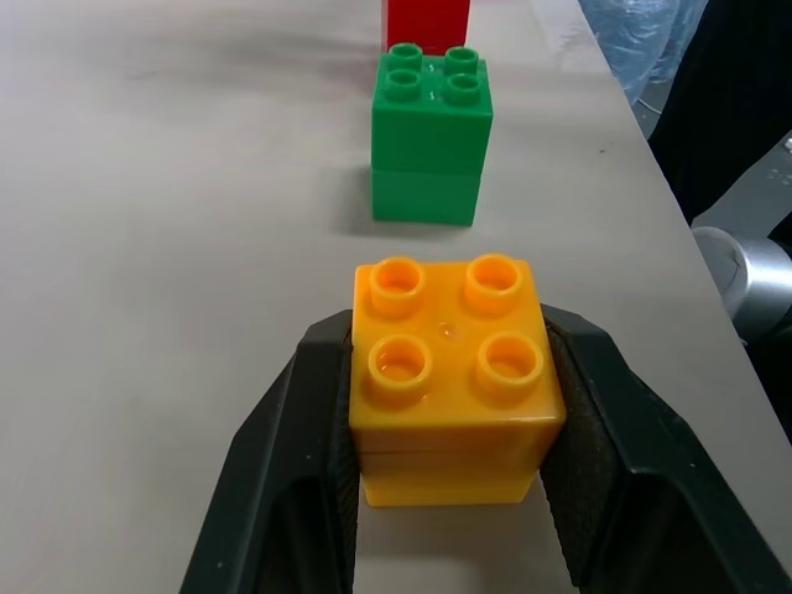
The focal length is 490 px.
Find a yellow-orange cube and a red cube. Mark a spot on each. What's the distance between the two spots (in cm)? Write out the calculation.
Yellow-orange cube: at (448, 378), depth ≈ 7.4 cm
Red cube: at (426, 24), depth ≈ 18.0 cm
Offset across the image ≈ 11.4 cm
Depth offset = 18.0 - 7.4 = 10.6 cm
Total distance = √(offset across the image² + depth offset²) = √(11.4² + 10.6²) = 15.6 cm
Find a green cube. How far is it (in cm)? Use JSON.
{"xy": [431, 137], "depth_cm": 12.8}
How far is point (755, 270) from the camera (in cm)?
29.9
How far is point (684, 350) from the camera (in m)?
0.120
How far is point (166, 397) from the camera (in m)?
0.105
